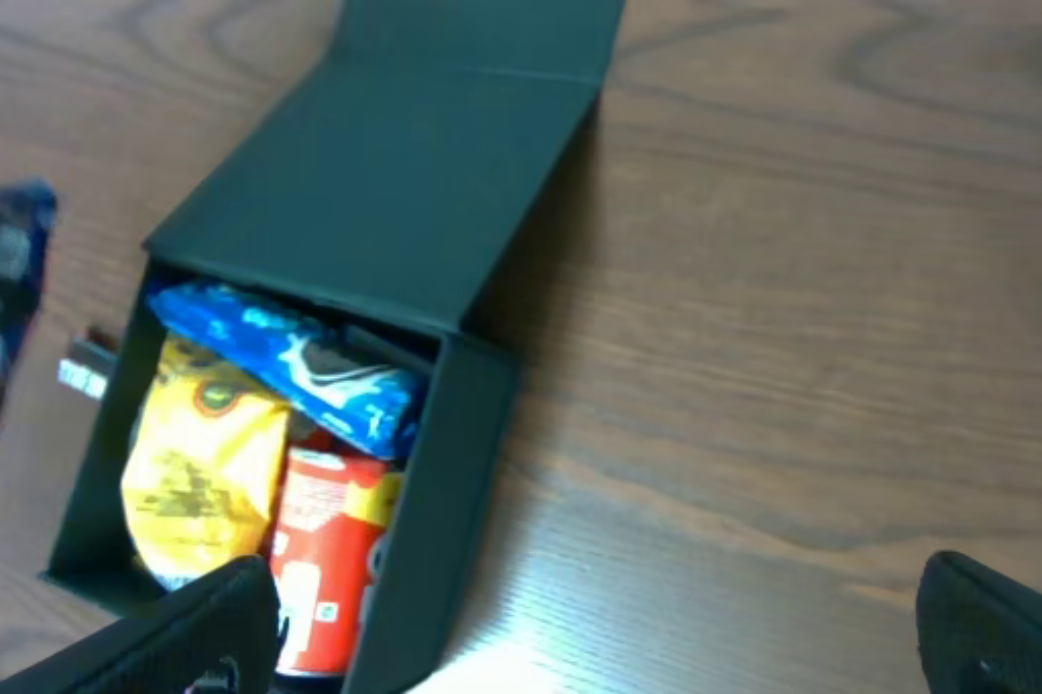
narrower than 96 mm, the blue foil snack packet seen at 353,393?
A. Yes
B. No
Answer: A
